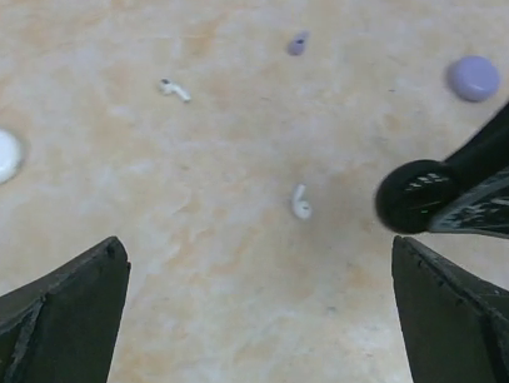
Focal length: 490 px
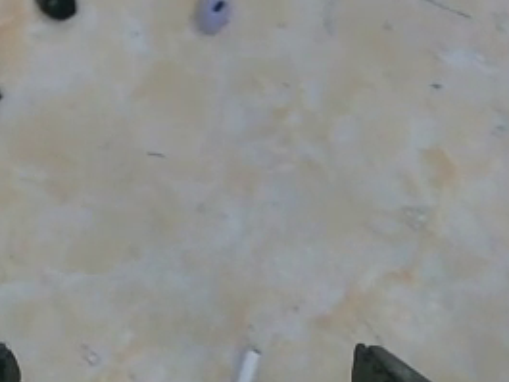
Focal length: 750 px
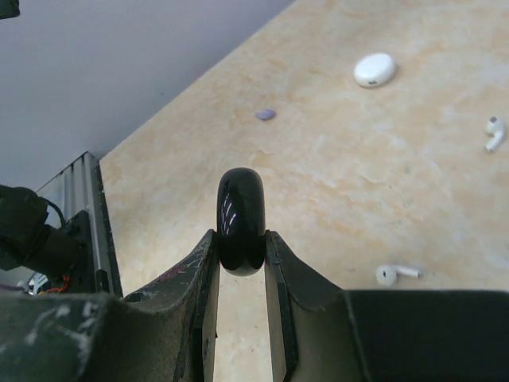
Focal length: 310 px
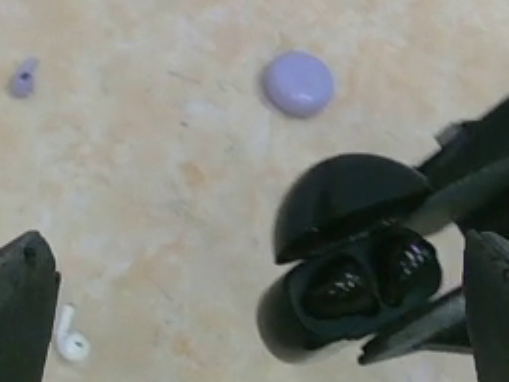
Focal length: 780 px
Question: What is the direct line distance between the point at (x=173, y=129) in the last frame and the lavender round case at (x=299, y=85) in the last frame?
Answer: 0.094 meters

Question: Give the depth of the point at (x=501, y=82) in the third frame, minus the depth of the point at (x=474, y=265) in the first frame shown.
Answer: -0.131 meters

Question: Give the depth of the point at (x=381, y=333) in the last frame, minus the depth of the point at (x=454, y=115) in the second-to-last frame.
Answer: -0.122 meters

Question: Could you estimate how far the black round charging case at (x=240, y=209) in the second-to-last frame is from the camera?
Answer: 0.129 meters

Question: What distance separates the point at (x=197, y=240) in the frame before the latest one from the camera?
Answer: 0.379 meters

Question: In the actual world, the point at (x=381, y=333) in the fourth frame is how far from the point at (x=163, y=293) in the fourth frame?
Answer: 0.276 meters

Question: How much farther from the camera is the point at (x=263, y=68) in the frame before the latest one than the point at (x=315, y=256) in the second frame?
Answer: 0.208 meters

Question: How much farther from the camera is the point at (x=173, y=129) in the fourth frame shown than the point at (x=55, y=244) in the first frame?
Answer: 0.116 meters

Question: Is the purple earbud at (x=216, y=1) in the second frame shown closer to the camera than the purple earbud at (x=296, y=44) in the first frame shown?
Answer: yes

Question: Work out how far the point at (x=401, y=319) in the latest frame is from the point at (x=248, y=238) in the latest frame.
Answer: 0.299 meters

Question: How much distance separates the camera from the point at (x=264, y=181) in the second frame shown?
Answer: 0.334 meters

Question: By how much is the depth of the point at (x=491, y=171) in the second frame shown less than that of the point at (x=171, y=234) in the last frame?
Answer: 0.119 meters

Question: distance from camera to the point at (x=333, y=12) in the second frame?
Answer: 0.358 meters

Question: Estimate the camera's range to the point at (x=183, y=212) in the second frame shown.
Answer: 0.325 meters

